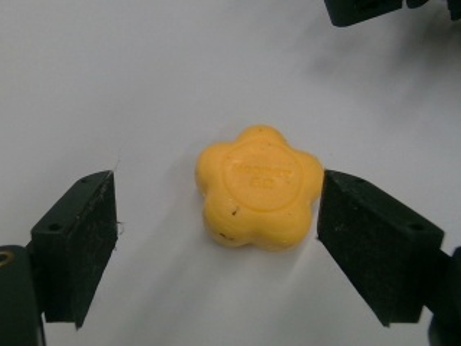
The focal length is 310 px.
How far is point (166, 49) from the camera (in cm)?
23.6
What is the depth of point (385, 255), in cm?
7.2
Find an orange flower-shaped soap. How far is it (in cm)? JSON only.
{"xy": [258, 188], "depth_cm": 14.6}
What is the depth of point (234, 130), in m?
0.201
